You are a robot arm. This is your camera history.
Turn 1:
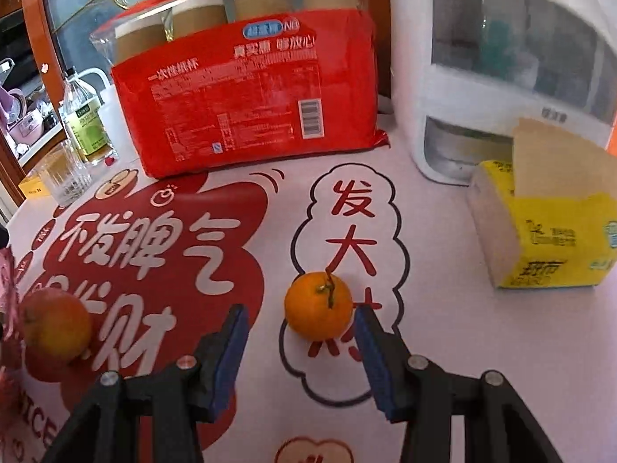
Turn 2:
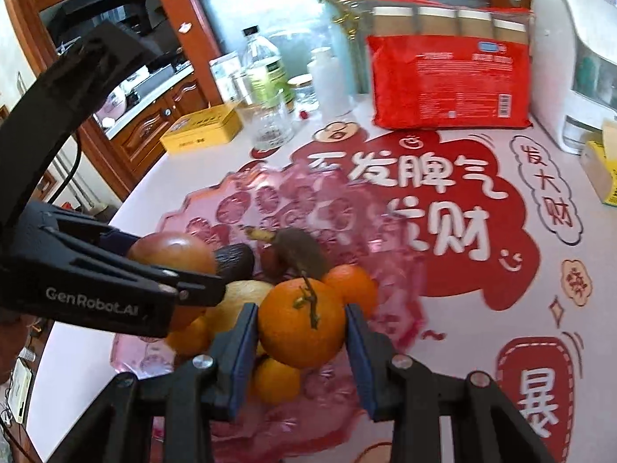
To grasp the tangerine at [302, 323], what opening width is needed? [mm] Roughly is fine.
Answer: 36 millimetres
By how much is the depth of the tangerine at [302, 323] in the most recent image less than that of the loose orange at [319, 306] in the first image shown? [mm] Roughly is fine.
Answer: 38 millimetres
